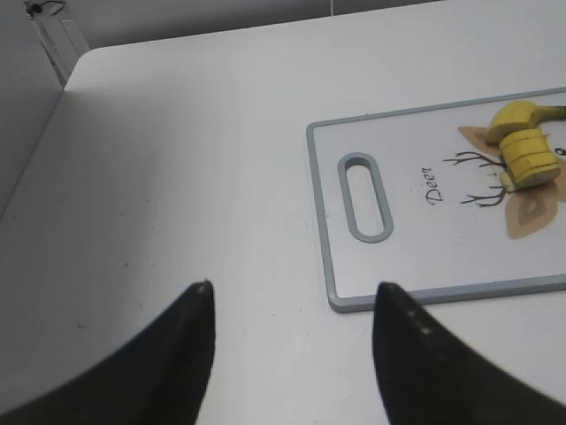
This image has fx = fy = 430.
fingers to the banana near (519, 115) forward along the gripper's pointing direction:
31.7 centimeters
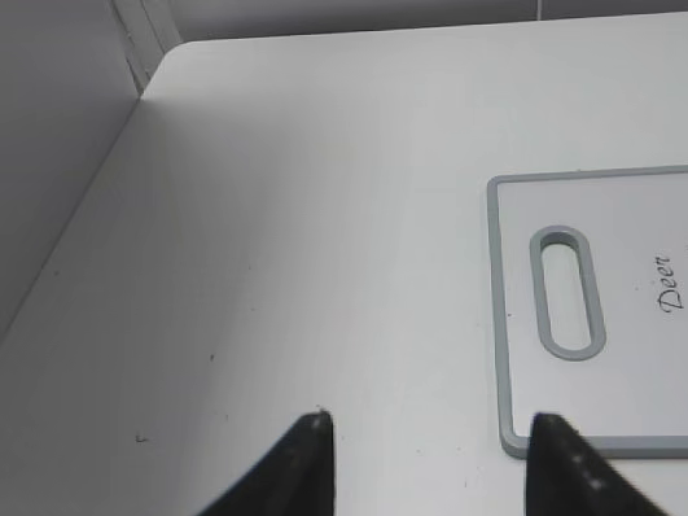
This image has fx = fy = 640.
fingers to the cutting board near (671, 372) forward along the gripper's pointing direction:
22.7 centimeters
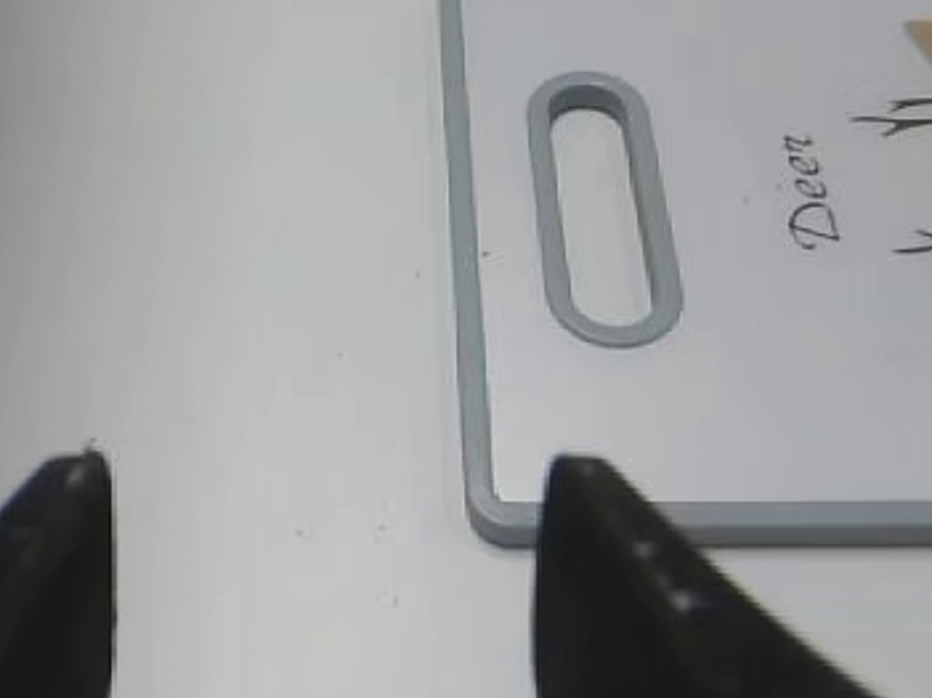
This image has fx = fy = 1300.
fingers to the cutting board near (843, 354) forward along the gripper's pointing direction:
23.2 centimeters
